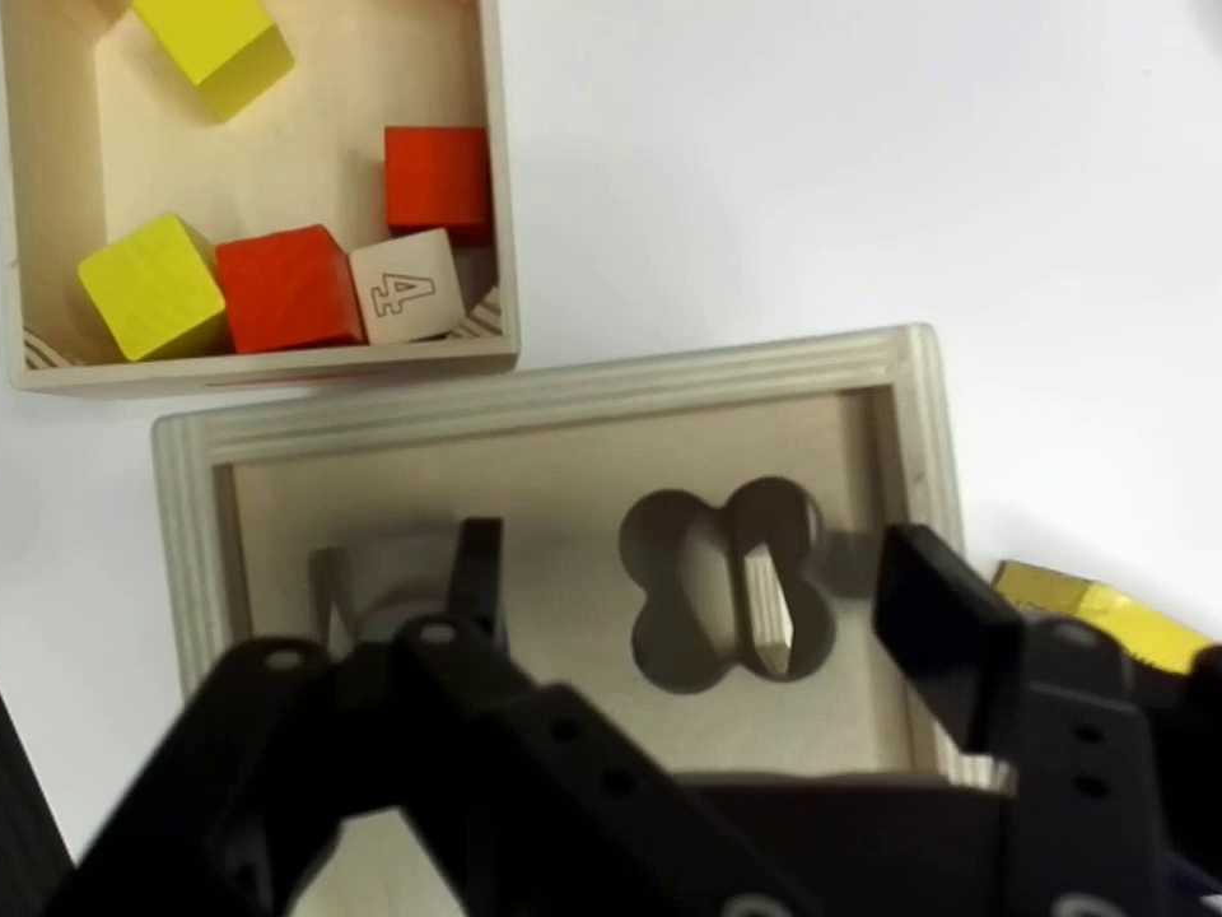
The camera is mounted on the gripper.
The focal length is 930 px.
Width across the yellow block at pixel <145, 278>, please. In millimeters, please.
~30 mm
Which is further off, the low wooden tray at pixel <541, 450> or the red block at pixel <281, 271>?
the red block
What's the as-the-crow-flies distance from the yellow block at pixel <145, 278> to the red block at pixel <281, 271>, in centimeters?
~3.4 cm
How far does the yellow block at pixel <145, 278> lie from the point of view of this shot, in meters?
~0.238 m
